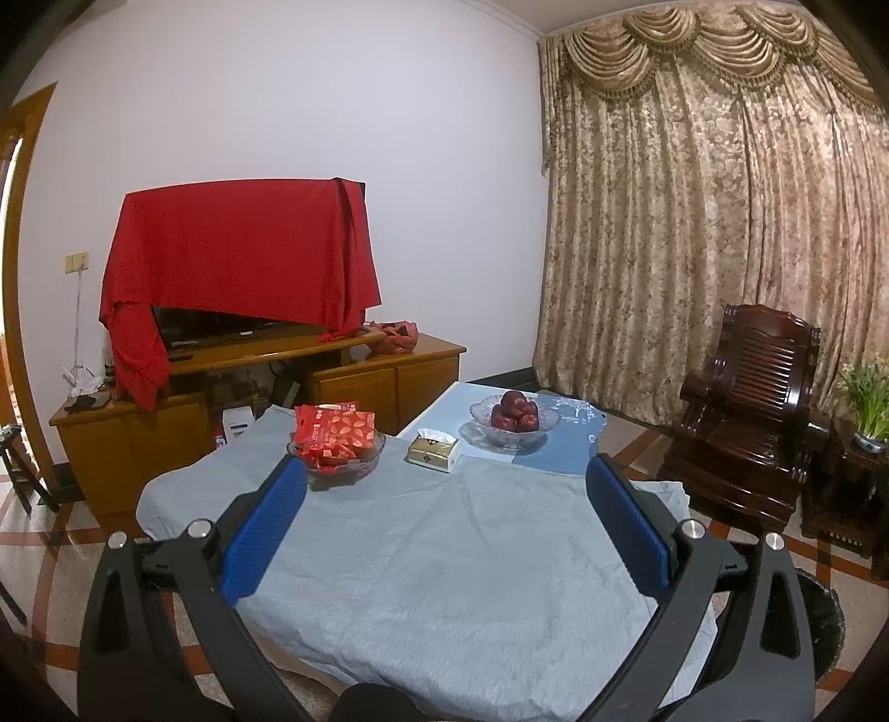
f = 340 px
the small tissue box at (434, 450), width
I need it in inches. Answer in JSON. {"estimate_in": 5.0}
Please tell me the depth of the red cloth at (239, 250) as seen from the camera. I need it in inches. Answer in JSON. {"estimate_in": 45.5}
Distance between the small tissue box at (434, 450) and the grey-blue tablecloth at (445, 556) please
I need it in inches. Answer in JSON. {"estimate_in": 12.6}
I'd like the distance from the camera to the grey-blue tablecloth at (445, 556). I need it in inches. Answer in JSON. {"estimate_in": 22.8}
